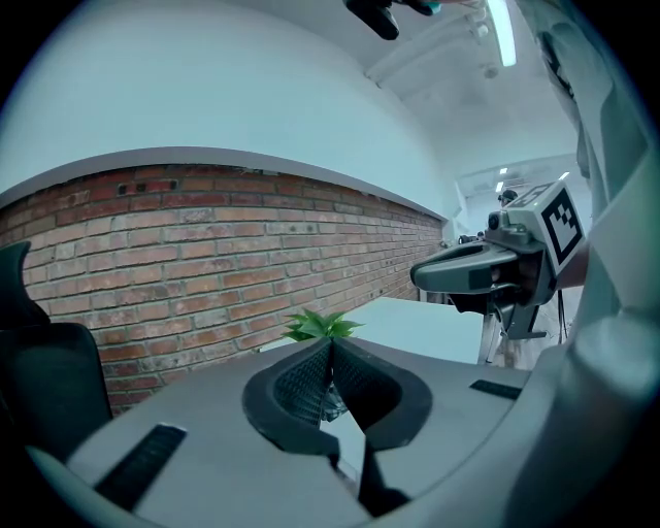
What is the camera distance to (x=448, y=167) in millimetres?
2081

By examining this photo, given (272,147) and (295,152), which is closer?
(272,147)

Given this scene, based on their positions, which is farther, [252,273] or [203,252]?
[252,273]

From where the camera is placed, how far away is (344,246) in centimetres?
84.7

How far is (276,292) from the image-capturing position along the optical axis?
1.976 ft

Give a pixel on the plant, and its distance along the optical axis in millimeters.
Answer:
[321,326], 348 millimeters

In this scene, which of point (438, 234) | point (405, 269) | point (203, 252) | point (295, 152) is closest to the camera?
point (203, 252)

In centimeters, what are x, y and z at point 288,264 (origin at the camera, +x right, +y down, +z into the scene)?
(-17.8, 0.7, 63.9)

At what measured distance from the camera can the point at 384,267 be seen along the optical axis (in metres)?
1.091

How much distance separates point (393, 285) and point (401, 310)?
44.1cm

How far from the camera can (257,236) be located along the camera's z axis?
56.4 cm

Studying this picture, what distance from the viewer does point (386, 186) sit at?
35.97 inches

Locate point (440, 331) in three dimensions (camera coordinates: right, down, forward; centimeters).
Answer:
(41.3, 25.8, 48.5)

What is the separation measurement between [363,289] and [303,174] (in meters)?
0.709

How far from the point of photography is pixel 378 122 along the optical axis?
0.959m

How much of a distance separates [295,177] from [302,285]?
502 mm

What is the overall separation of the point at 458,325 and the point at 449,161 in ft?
9.843

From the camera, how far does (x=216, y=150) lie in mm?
356
